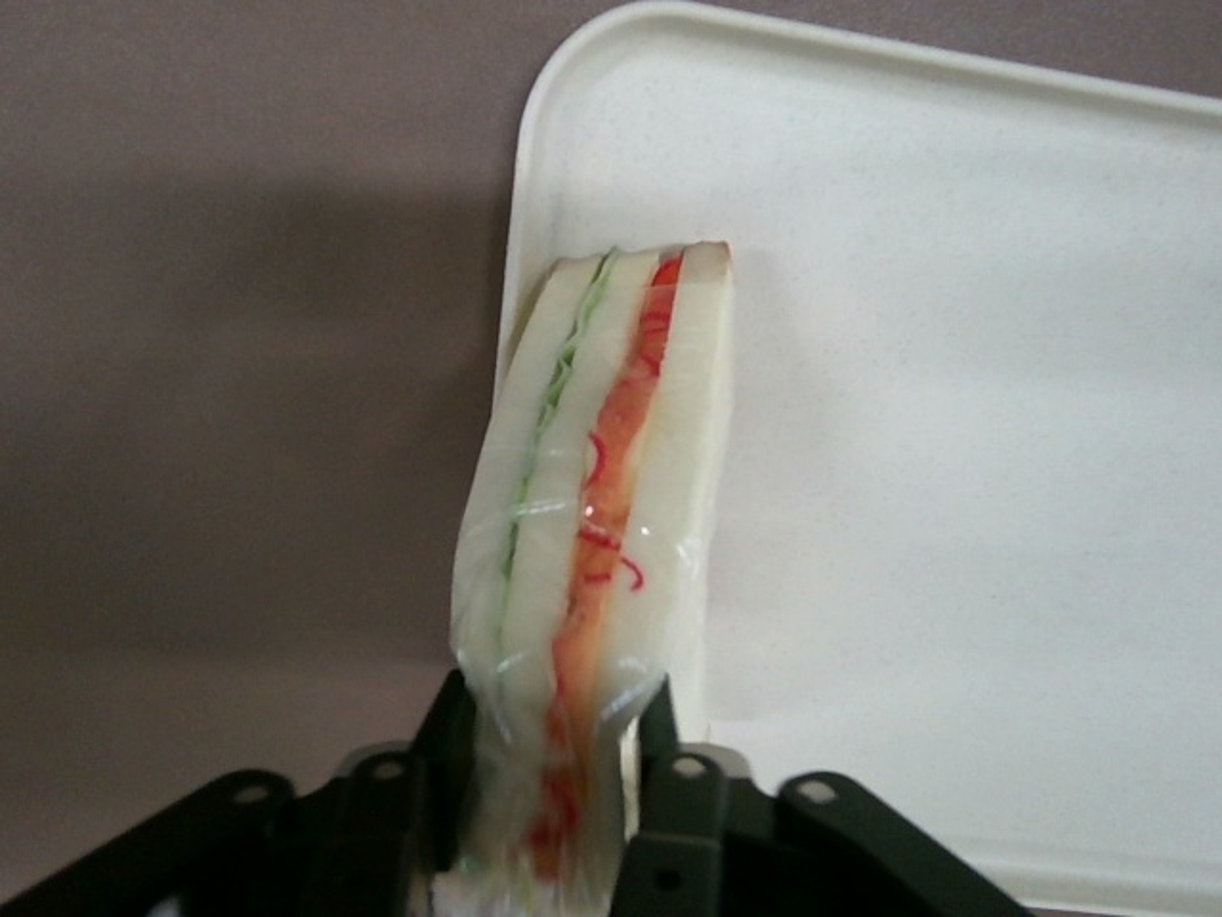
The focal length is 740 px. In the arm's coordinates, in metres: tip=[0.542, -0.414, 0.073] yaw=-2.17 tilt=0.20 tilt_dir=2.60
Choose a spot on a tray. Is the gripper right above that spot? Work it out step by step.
Tray: at (965, 612)
Where the gripper would land: (561, 705)
Error right in the picture ≈ 0.127 m
Error up in the picture ≈ -0.023 m (as if seen from straight overhead; perspective puts the point's pixel above the landing spot)
Picture right, in the arm's axes = (cos(yaw), sin(yaw)) = (cos(-2.17), sin(-2.17)) = (-0.564, -0.826)
Picture up, in the arm's axes = (-sin(yaw), cos(yaw)) = (0.826, -0.564)
Move = error right · picture right + error up · picture up = 0.127 · (-0.564, -0.826) + (-0.023) · (0.826, -0.564) = (-0.091, -0.092) m
Goal = tip + move = (0.542, -0.414) + (-0.091, -0.092) = (0.451, -0.506) m
Length of the move = √((-0.091)² + (-0.092)²) = 0.129 m
Lined up (within 0.02 m)? 0.129 ≥ 0.02, so no
